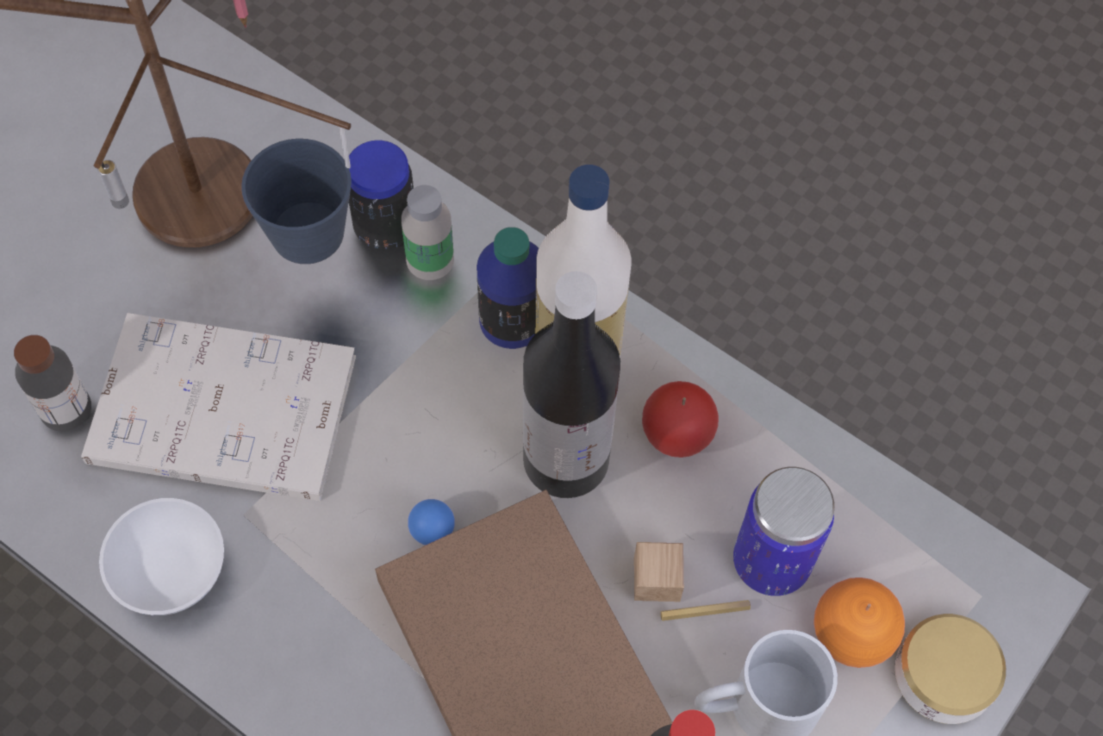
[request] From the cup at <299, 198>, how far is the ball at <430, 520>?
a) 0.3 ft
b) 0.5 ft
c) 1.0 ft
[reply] c) 1.0 ft
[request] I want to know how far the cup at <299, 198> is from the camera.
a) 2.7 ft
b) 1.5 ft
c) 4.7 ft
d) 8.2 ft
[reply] c) 4.7 ft
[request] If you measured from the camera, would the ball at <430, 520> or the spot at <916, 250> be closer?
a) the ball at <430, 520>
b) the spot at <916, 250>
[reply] a) the ball at <430, 520>
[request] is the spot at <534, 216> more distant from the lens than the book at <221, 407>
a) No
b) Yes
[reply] b) Yes
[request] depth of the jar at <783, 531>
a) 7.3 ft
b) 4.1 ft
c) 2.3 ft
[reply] b) 4.1 ft
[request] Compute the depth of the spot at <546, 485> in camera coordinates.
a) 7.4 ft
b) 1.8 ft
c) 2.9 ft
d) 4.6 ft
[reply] d) 4.6 ft
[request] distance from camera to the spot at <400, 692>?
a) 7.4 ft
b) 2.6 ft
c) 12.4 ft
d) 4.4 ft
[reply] d) 4.4 ft
